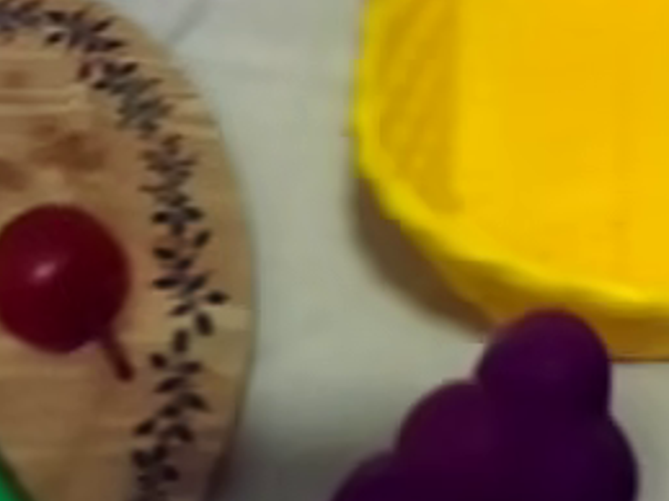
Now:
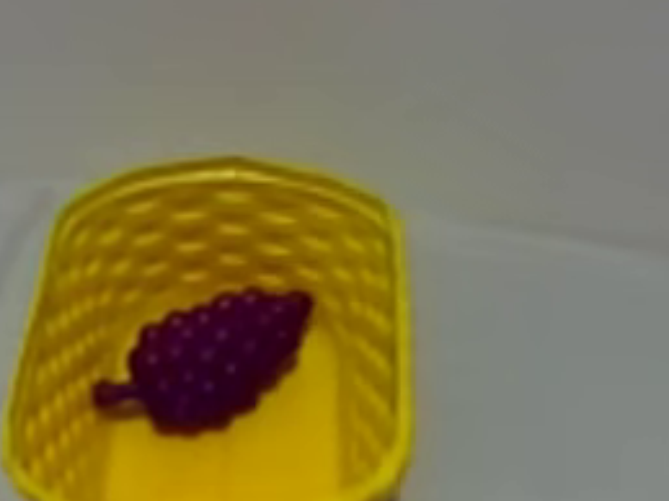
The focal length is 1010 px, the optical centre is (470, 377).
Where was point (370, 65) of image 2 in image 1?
out of view
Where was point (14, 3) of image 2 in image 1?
out of view
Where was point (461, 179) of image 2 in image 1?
out of view
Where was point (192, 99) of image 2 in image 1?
out of view
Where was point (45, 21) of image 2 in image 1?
out of view
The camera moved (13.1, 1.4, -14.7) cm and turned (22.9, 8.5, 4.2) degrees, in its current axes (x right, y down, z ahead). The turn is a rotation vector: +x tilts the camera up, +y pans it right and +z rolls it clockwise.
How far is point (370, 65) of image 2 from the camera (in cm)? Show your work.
In image 1: out of view, so can't triangulate
Estimated depth ≈ 57.8 cm
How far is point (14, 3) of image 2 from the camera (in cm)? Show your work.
In image 1: out of view, so can't triangulate
Estimated depth ≈ 54.2 cm
